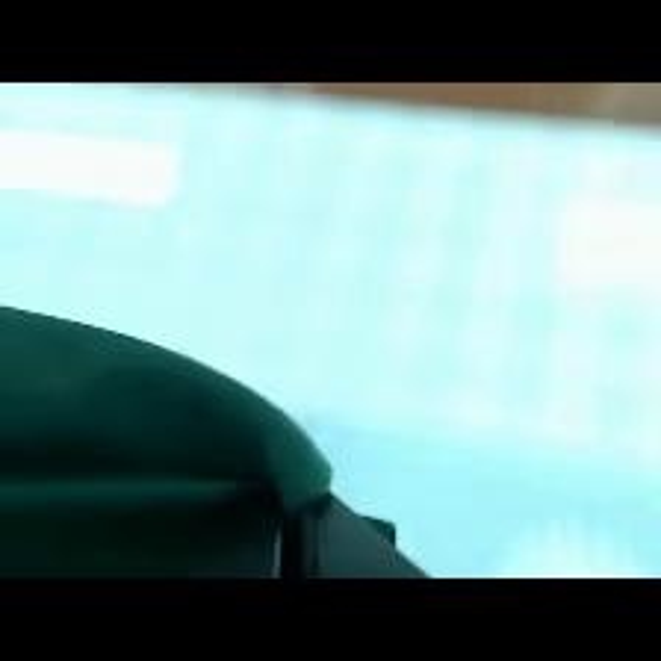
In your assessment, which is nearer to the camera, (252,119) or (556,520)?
(556,520)

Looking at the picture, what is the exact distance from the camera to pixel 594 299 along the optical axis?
617 mm

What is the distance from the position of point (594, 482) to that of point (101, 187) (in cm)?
56.9

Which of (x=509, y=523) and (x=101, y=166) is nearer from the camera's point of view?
(x=509, y=523)

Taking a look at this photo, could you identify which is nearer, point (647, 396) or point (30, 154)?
point (647, 396)

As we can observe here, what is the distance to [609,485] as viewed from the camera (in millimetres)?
548

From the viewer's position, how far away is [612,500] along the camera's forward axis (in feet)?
1.783

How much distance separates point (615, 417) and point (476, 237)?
0.211 m

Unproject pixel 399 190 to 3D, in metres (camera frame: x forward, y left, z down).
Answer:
(0.690, -0.115, -0.181)

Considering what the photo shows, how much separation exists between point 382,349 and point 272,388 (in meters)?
0.106

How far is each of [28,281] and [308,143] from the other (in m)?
0.330

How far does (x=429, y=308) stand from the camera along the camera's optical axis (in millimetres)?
633

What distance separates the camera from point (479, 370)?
60.2 cm

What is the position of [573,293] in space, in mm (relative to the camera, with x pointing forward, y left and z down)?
(621, -263, -68)

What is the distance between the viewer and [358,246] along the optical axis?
0.669 metres

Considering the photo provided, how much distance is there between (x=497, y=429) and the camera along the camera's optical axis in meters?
0.580

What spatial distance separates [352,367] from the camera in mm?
618

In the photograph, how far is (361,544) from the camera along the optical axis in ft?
0.487

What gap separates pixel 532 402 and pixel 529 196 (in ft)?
0.717

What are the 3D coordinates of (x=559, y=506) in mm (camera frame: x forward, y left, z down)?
(548, -220, 112)

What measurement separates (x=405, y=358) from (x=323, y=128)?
11.24 inches
